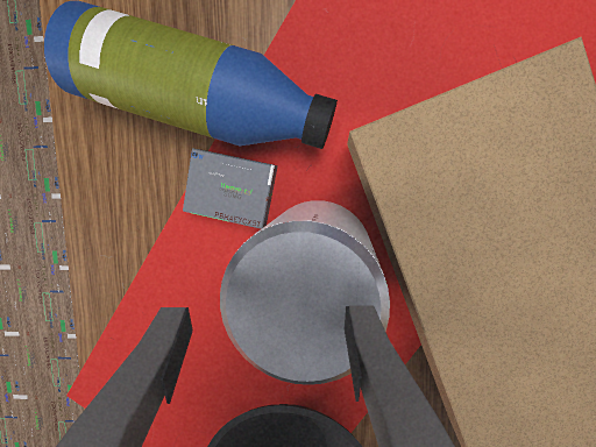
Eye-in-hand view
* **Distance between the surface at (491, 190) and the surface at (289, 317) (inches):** 4.0
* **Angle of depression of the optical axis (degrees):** 79
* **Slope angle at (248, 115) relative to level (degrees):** 34
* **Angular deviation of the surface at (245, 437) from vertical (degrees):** 40
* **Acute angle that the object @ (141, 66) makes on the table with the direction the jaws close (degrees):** 17
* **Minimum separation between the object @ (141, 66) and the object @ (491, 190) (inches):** 0.5
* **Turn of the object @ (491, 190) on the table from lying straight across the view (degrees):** 68
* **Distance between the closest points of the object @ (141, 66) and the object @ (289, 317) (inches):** 1.3
